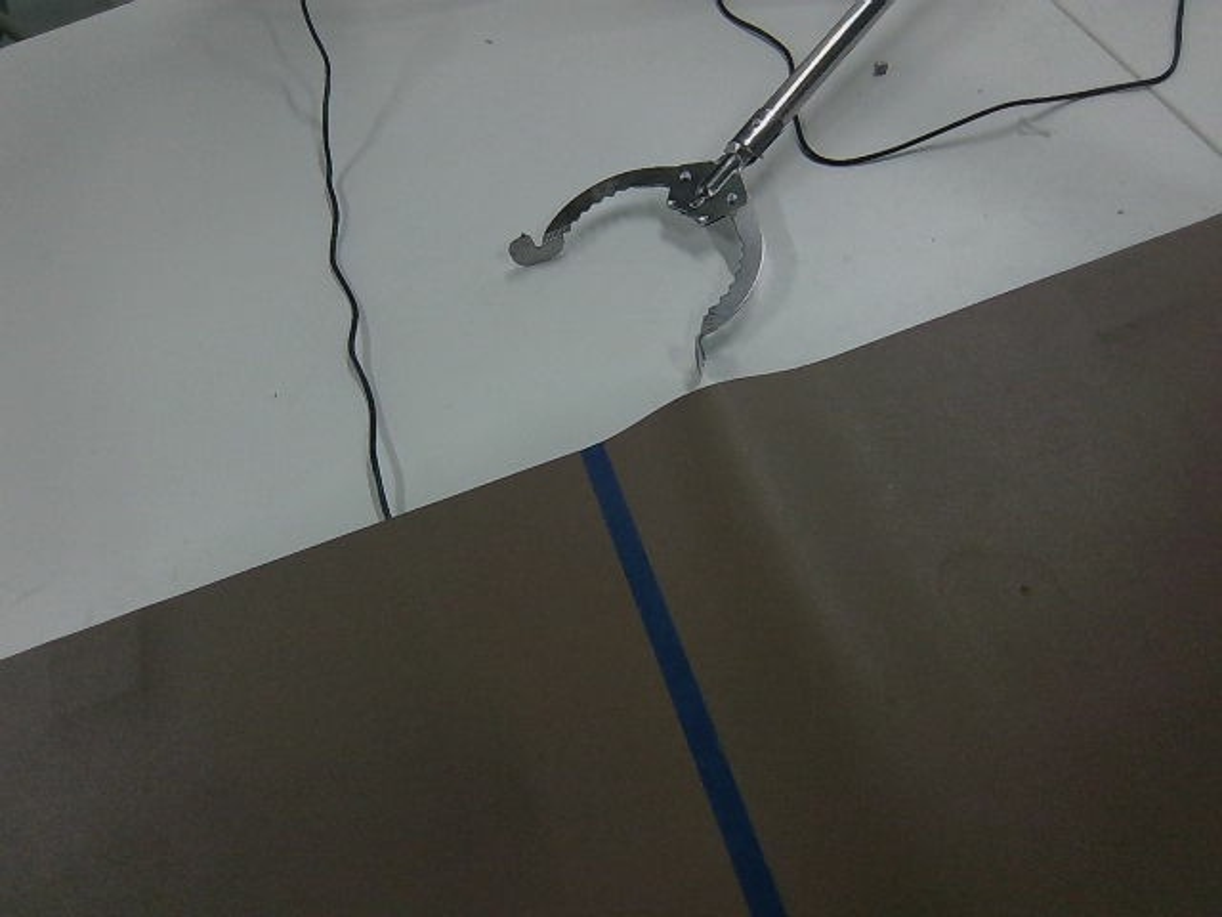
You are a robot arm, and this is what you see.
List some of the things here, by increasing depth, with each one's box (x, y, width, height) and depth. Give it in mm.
brown sheet: [0, 218, 1222, 699], 308 mm
metal claw wrench: [510, 0, 380, 374], 539 mm

